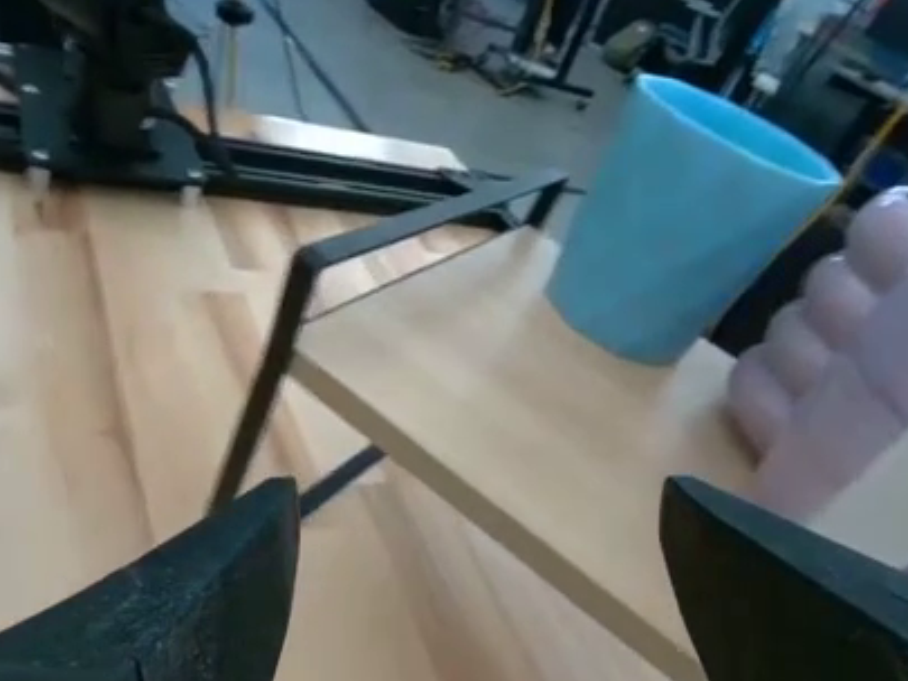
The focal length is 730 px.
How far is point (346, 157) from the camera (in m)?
0.69
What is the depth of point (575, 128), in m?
4.20
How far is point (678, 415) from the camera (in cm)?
29.6
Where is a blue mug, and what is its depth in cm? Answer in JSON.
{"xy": [711, 184], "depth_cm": 26.5}
